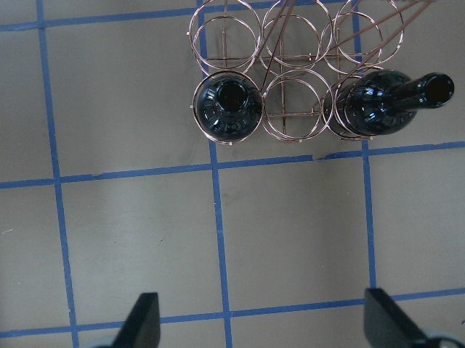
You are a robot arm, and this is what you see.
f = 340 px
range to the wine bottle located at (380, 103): 35 cm
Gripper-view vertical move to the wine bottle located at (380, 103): up
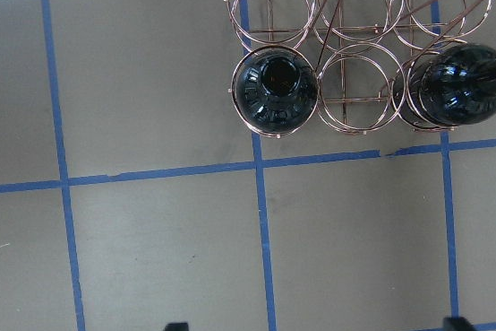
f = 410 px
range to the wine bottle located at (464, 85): 34 cm
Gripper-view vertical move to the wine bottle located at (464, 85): up
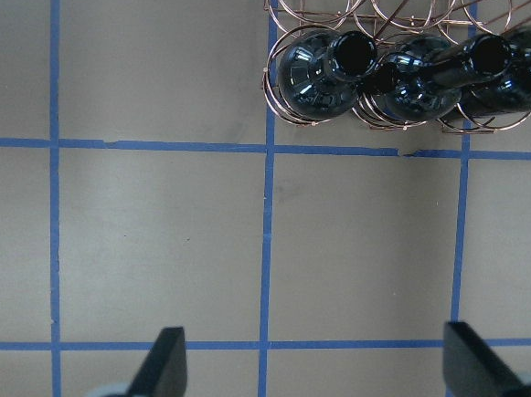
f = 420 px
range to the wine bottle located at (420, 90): 32 cm
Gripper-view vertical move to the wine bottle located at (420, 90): up
